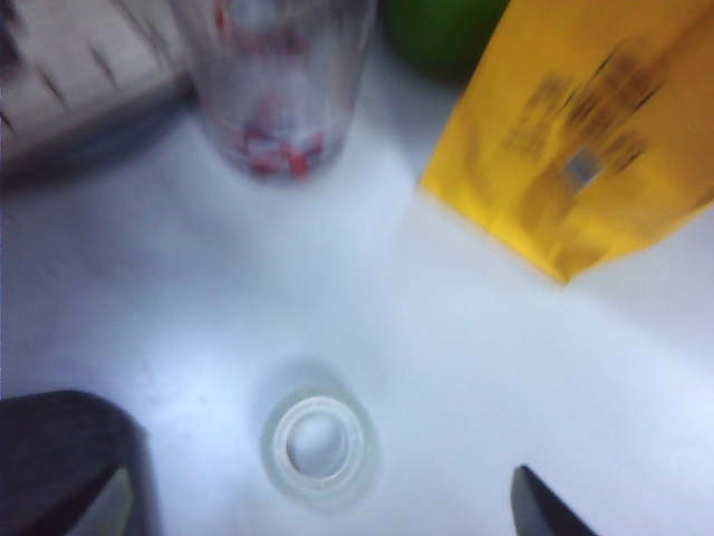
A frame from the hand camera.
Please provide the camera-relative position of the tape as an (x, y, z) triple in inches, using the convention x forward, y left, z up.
[8.6, 0.8, -3.0]

